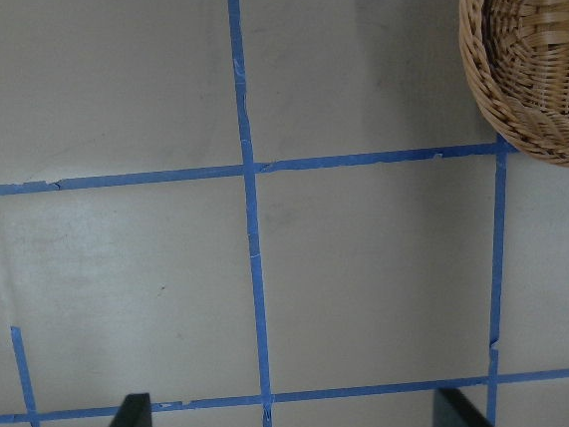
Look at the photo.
1. Measured only along the gripper's pointing direction, how far away from the fingertips is the wicker basket located at <515, 37>?
A) 474 mm B) 261 mm
B)
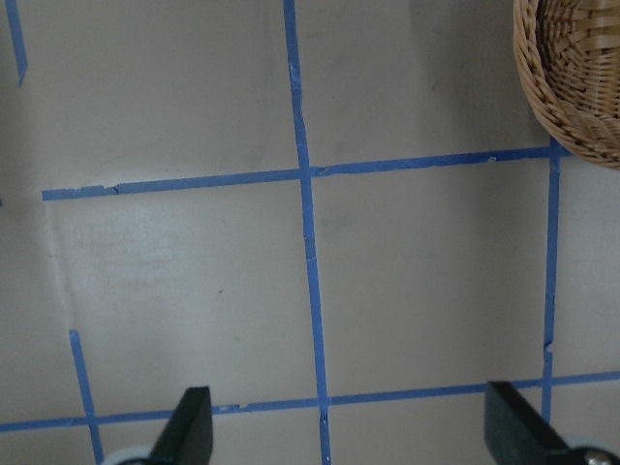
2. Measured only along the gripper's pointing direction, how far away from the fingertips is the wicker basket located at <567, 39>?
A) 712 mm B) 425 mm C) 253 mm
C)
